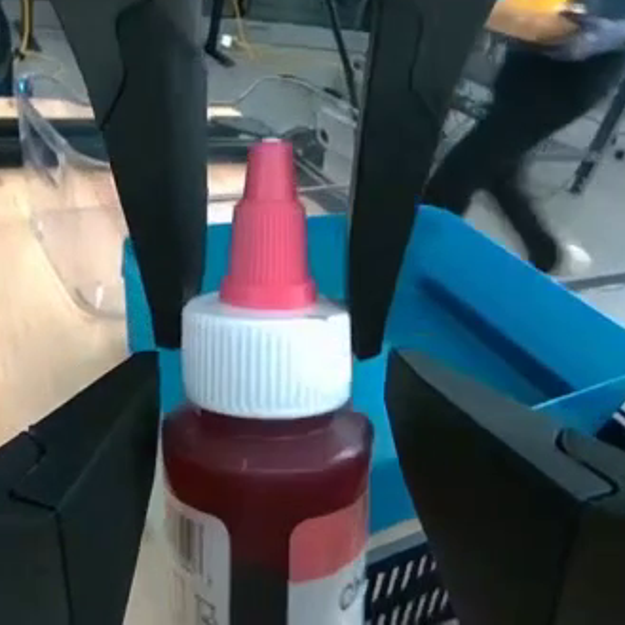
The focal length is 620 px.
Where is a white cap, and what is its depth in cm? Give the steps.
Position in the image: (266, 359)
Opposite edges: (183, 354), (349, 363)
Size in pixels = √((349 - 183)² + (363 - 354)²) = 166 px
Real size ≈ 2.5 cm
Depth = focal length × real size / size in pixels = 620 × 2.5 / 166 = 9.3 cm
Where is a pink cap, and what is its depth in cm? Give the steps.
Position in the image: (266, 282)
Opposite edges: (268, 141), (268, 308)
Size in pixels = 308 - 141 = 167 px
Real size ≈ 2.5 cm
Depth = focal length × real size / size in pixels = 620 × 2.5 / 167 = 9.3 cm
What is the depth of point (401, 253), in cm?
9.1
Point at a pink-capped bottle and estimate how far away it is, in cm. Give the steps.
Position in the image: (266, 437)
Opposite edges: (183, 382), (350, 382)
Size in pixels = 350 - 183 = 167 px
Real size ≈ 2.5 cm
Depth = focal length × real size / size in pixels = 620 × 2.5 / 167 = 9.3 cm
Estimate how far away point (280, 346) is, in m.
0.087
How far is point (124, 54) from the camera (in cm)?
9.0
